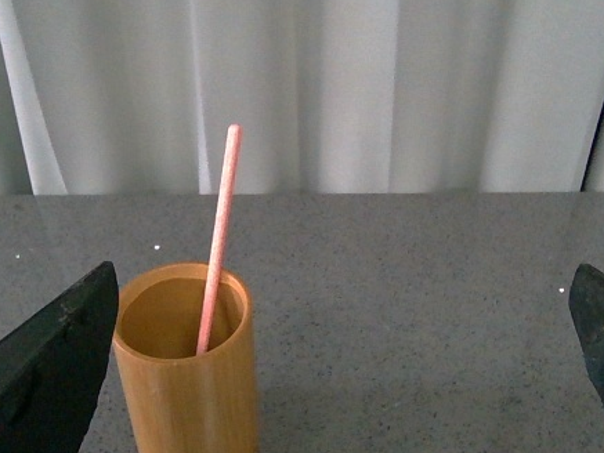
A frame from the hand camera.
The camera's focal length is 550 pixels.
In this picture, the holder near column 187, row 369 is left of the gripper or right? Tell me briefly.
I'd say left.
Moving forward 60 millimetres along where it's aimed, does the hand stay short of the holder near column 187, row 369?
yes
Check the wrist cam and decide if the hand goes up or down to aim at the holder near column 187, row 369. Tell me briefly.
That's a move down.
